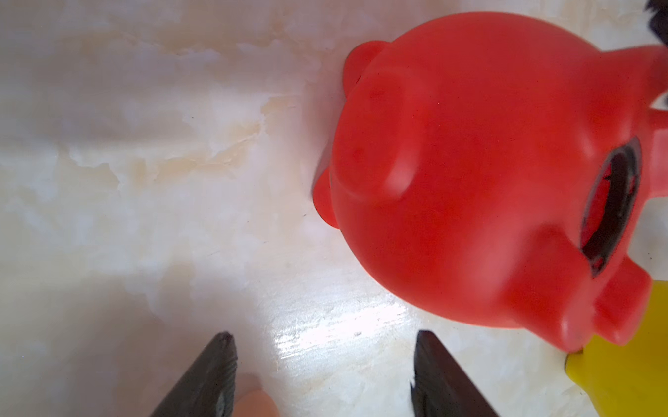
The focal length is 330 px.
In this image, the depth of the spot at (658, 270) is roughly 30.9 cm.
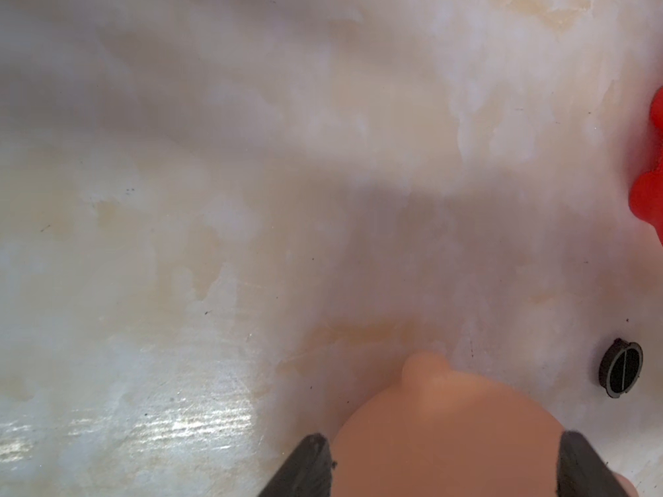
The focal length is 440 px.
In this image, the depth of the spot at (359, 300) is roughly 18.3 cm.
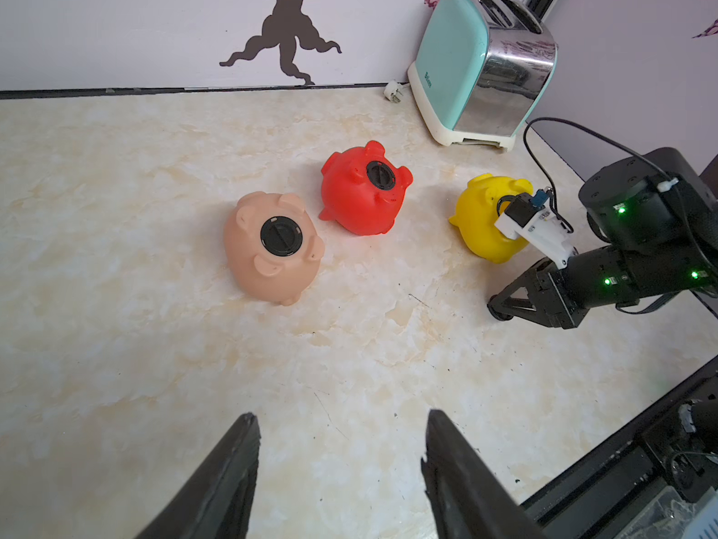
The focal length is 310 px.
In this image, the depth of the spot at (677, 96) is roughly 61.0 cm.
